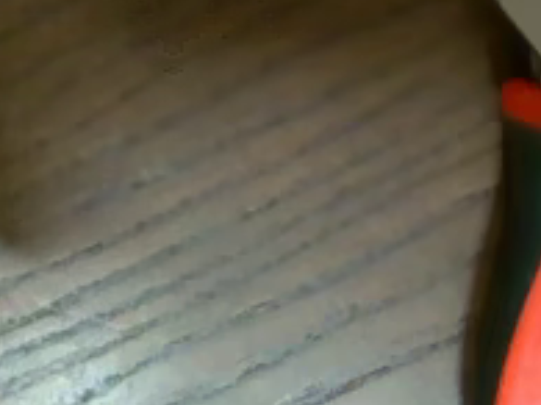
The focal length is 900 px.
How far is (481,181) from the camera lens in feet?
0.41

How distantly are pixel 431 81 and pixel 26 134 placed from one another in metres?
0.06

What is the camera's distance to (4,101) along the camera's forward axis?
123 millimetres

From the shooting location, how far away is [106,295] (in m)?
0.13

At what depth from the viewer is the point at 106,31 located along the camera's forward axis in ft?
0.40

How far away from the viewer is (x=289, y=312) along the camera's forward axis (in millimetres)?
131

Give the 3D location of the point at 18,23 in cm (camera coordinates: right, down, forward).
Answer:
(-3.3, -2.3, 12.0)

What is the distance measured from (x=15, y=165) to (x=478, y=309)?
0.07 meters

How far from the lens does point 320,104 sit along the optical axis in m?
0.12

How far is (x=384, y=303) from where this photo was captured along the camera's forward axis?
131 millimetres

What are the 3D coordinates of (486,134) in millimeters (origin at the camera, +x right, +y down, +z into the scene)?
(30, -9, 125)

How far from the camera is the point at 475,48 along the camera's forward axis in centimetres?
12.2

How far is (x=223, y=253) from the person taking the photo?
12.9 centimetres

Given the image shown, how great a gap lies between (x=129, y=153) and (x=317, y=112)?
0.087 feet

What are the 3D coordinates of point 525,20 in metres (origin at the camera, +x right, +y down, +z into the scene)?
(0.032, -0.023, 0.114)
